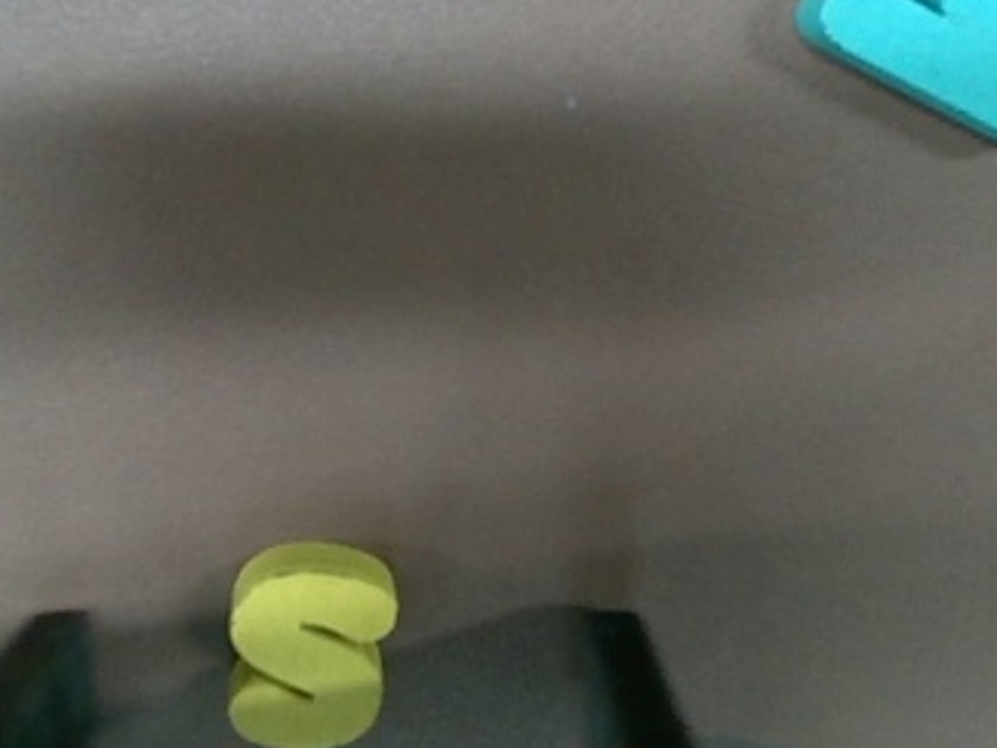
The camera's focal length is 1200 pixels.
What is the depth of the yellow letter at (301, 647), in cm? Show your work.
Physical size ≈ 1.7 cm
Edge pixels: (235, 647), (376, 647)
Size in pixels = 376 - 235 = 141 px
Distance from the camera = focal length · physical size / size in pixels = 1200 · 1.7 / 141 = 14.5 cm
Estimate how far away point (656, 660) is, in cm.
14.1
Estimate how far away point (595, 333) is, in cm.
14.7
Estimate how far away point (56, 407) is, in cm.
14.3
